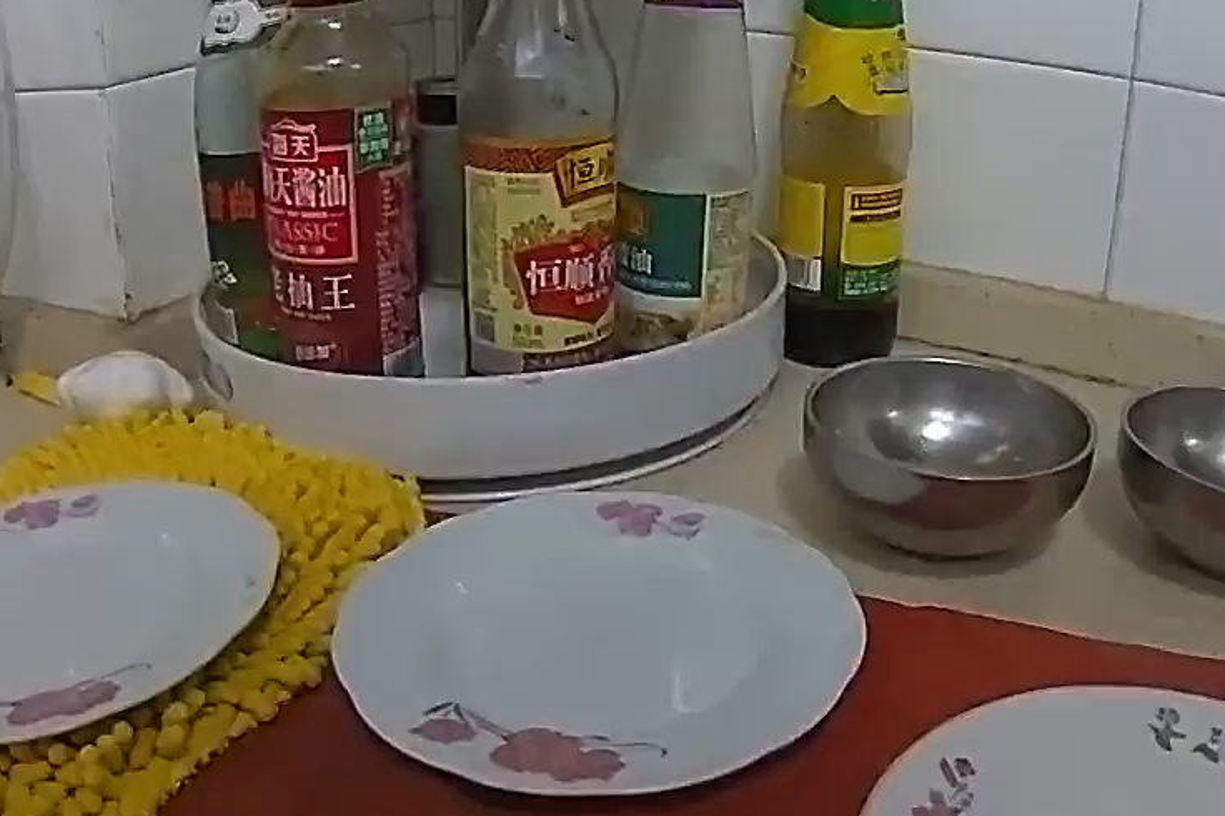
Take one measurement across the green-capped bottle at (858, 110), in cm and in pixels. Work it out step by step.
Actual size ~ 6.3 cm
Opposite edges: (785, 107), (911, 113)
Apparent size = sqrt((911 - 785)**2 + (113 - 107)**2) = 126 px
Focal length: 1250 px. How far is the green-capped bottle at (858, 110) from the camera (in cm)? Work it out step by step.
Distance from the camera = focal length * actual size / apparent size = 1250 * 6.3 / 126 = 62.5 cm
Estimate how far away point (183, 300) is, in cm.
61.3
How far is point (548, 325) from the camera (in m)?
0.48
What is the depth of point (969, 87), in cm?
63.4
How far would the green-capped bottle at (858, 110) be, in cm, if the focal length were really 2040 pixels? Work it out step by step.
Distance from the camera = focal length * actual size / apparent size = 2040 * 6.3 / 126 = 102.0 cm
